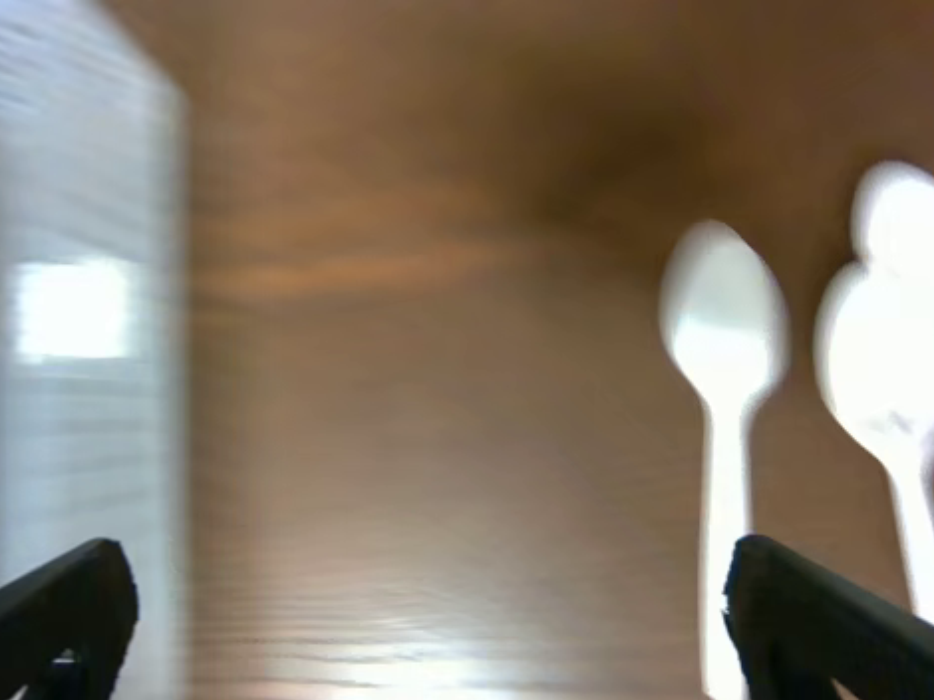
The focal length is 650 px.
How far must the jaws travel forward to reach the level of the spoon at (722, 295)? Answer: Roughly 5.8 inches ahead of the tips.
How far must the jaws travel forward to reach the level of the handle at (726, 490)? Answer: Roughly 4.5 inches ahead of the tips.
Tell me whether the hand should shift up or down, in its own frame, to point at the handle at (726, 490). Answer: Move down.
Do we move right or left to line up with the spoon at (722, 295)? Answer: Right, as far as I can tell.
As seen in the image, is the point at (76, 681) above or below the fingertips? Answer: In the image, the point at (76, 681) is below the fingertips.
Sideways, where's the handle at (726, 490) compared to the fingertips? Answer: 4.3 inches right, roughly.
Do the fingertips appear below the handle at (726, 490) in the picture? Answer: Yes.
